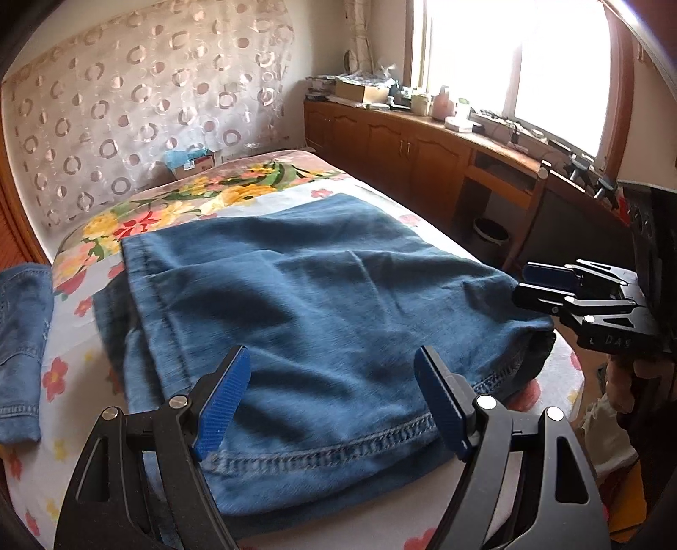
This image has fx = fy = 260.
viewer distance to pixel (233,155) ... 1.640m
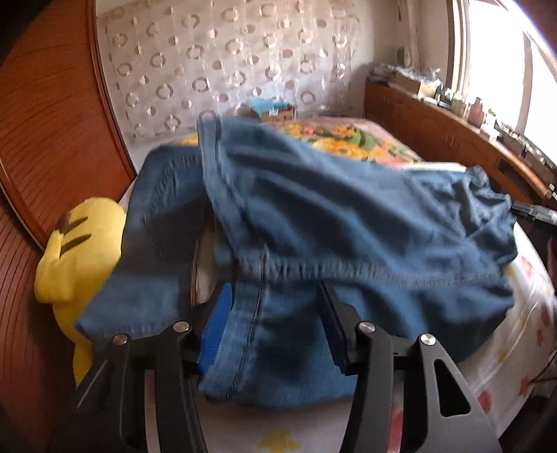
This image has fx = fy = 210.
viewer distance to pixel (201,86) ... 1.358m
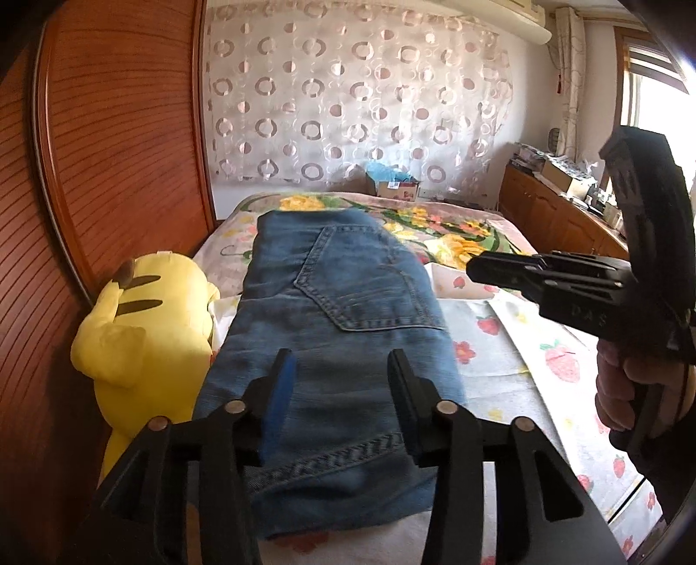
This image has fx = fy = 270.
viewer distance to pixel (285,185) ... 1.759m
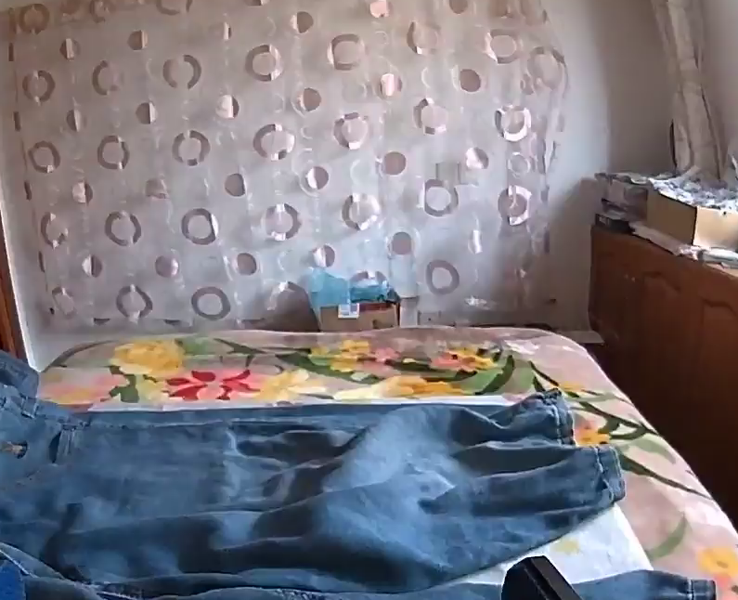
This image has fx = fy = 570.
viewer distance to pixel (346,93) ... 2.022m
